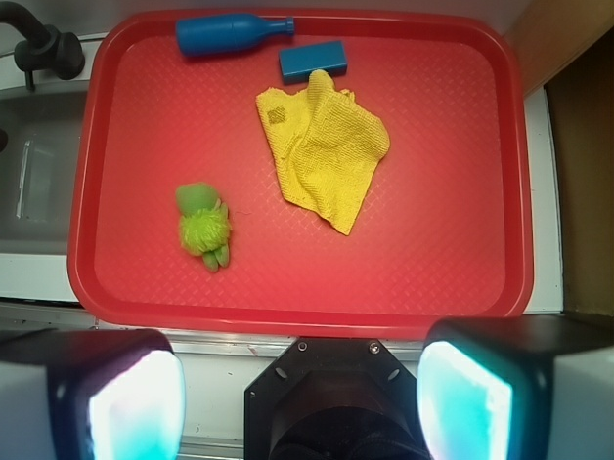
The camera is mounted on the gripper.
What's the camera's distance to the spot at pixel (511,108)? Round it. Use a full sentence.
=> The camera sees the spot at pixel (511,108) at a depth of 30 centimetres.
I'd like to know the distance between the spot at pixel (416,305) and the spot at pixel (396,354). Round it. Use a full sentence.
=> Measured in 3D, the distance from the spot at pixel (416,305) to the spot at pixel (396,354) is 5 centimetres.
Distance from the spot at pixel (450,297) to the spot at pixel (511,108)? Round it. Use a full sentence.
=> The distance separating the spot at pixel (511,108) and the spot at pixel (450,297) is roughly 18 centimetres.
What's the z-distance of the spot at pixel (579,40) from the camera? Round it. Use a full sentence.
=> Relative to the camera, the spot at pixel (579,40) sits at a depth of 22 centimetres.
What is the direct line distance between the spot at pixel (579,40) and the spot at pixel (262,142)? Round it. Use a full sentence.
=> The distance from the spot at pixel (579,40) to the spot at pixel (262,142) is 26 centimetres.
